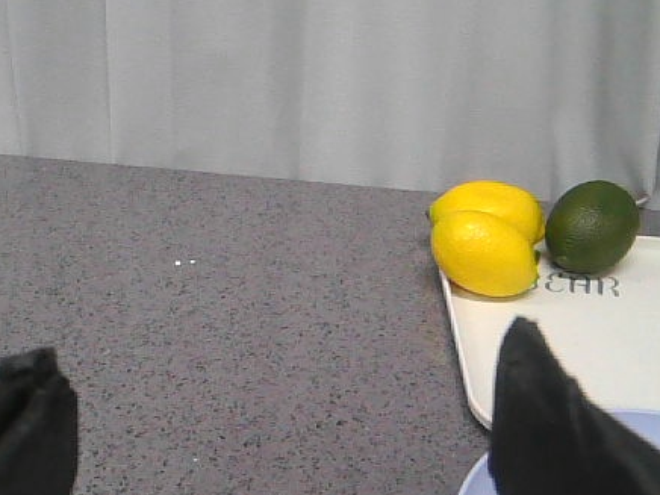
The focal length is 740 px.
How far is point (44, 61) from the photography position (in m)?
0.684

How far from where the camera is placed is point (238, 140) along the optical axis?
719 mm

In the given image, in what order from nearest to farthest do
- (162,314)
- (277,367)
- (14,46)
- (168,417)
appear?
1. (168,417)
2. (277,367)
3. (162,314)
4. (14,46)

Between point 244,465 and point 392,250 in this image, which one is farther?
point 392,250

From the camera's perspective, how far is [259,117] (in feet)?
2.326

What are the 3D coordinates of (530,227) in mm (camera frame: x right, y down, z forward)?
(153, -15, 574)

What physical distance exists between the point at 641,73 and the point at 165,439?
522mm

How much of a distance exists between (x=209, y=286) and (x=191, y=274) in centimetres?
2.2

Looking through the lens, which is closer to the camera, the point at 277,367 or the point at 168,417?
the point at 168,417

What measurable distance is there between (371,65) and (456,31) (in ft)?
0.265

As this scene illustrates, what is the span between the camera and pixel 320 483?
1.279ft

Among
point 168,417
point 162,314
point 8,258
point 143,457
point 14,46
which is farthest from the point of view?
point 14,46

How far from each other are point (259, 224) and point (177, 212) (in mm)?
75

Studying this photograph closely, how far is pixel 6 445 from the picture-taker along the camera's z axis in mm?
82

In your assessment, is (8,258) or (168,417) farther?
(8,258)

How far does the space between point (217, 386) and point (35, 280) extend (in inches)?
7.09

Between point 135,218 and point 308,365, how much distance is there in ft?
0.797

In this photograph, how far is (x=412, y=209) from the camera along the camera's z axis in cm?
69.8

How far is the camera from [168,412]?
16.78 inches

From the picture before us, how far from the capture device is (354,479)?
39.5cm

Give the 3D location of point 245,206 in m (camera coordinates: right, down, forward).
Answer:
(-0.077, -0.037, 0.674)

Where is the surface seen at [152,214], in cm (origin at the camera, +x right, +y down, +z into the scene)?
(-15.6, -2.9, 64.6)

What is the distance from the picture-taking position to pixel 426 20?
0.666m
